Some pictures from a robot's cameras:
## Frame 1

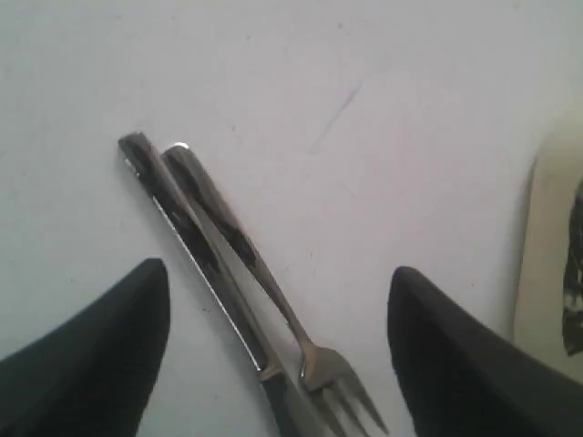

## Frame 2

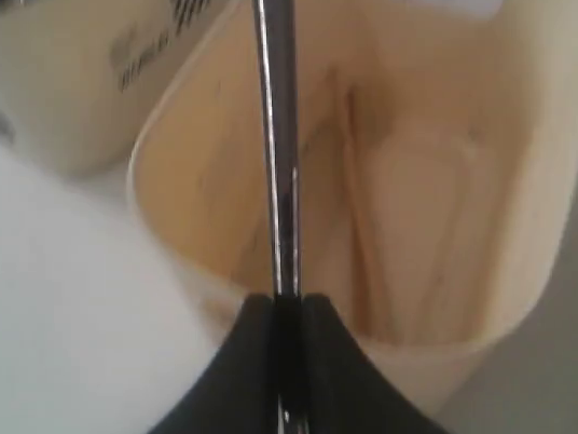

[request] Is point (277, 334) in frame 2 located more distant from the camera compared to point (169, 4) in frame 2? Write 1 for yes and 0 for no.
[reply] 0
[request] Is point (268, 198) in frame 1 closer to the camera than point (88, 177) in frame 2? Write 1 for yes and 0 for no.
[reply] 1
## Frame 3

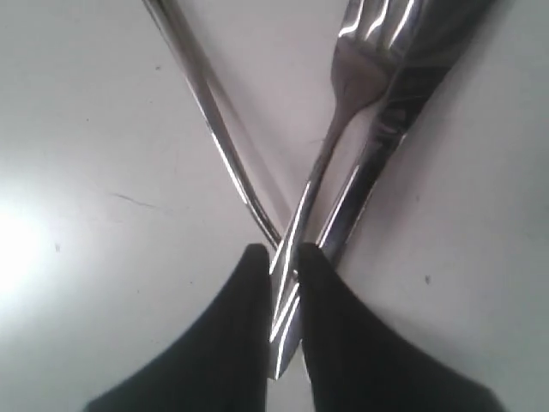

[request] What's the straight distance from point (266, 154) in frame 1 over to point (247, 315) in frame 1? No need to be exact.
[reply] 7 cm
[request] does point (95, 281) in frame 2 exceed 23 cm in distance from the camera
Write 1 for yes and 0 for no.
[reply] 1
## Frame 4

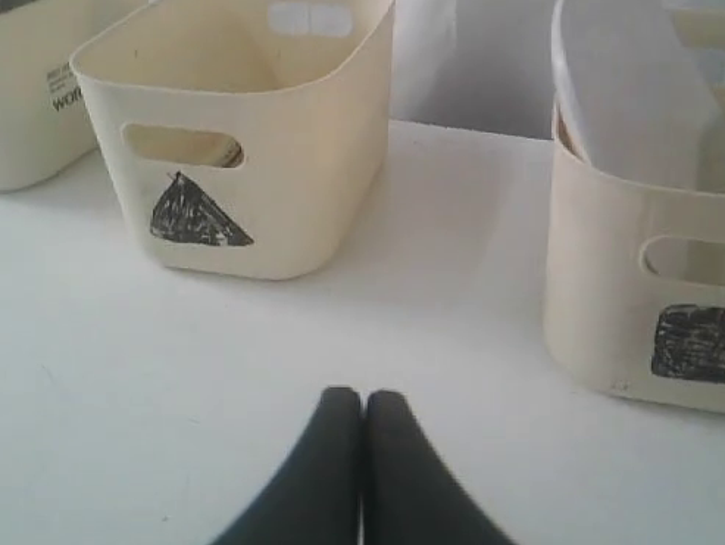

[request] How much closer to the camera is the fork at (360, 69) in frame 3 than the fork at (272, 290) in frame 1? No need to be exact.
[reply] 4 cm
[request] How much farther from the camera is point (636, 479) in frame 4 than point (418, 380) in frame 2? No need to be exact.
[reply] 17 cm
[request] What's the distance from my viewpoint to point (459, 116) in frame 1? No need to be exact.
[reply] 24 cm
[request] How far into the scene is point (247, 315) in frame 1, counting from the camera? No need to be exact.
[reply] 19 cm
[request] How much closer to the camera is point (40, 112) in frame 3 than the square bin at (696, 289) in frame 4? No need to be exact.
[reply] 9 cm
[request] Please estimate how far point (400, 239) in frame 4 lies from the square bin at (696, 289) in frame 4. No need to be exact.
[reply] 26 cm
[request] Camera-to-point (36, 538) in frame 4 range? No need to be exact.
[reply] 37 cm
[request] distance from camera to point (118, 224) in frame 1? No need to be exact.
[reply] 17 cm
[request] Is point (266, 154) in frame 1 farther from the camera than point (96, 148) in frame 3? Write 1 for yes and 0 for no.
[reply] 0
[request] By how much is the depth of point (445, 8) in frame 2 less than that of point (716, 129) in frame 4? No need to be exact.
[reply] 15 cm
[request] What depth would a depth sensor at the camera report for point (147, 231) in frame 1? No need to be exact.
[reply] 18 cm
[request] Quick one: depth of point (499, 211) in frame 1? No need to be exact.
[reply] 24 cm
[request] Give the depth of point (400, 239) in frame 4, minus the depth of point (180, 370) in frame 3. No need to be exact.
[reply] 50 cm
